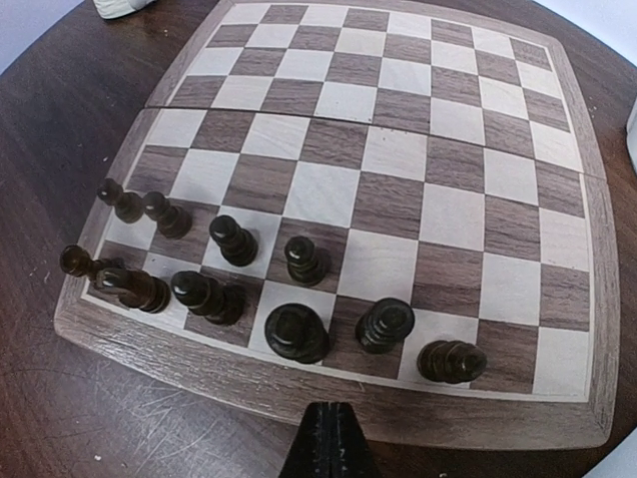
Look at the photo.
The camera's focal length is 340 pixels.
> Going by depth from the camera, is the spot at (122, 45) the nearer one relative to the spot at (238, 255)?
No
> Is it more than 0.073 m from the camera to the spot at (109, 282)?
Yes
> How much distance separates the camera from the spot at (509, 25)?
0.20 m
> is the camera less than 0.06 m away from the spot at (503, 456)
No
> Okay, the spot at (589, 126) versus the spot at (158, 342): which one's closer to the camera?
The spot at (158, 342)
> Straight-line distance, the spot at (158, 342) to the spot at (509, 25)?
0.32 m
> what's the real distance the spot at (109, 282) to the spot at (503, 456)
0.19 m
